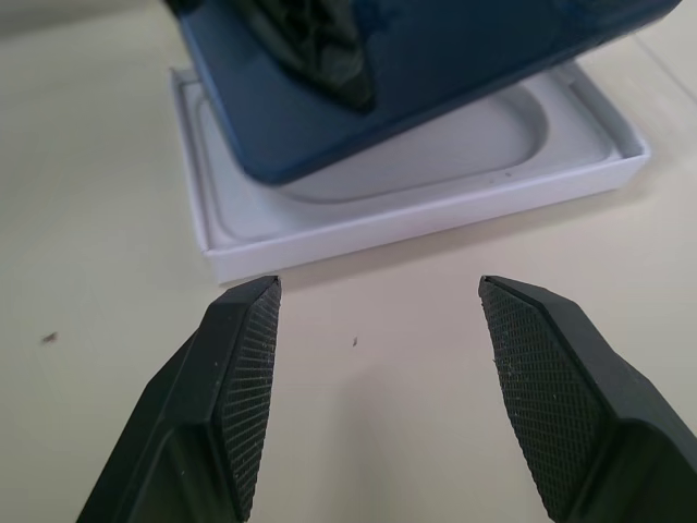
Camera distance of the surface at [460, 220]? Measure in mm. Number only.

188

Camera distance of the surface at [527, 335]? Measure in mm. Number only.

79

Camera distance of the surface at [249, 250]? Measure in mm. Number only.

166

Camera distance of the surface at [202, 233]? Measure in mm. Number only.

173

